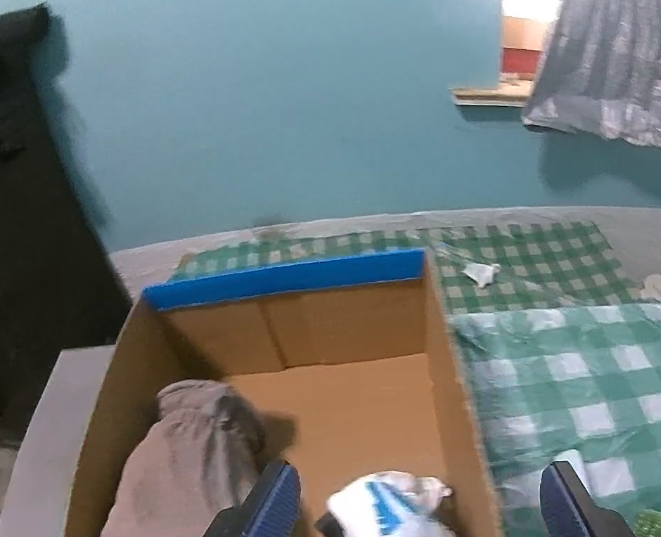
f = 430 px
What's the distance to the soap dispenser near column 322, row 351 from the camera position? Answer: This image doesn't seem to have a soap dispenser in it.
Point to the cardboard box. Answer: column 463, row 414
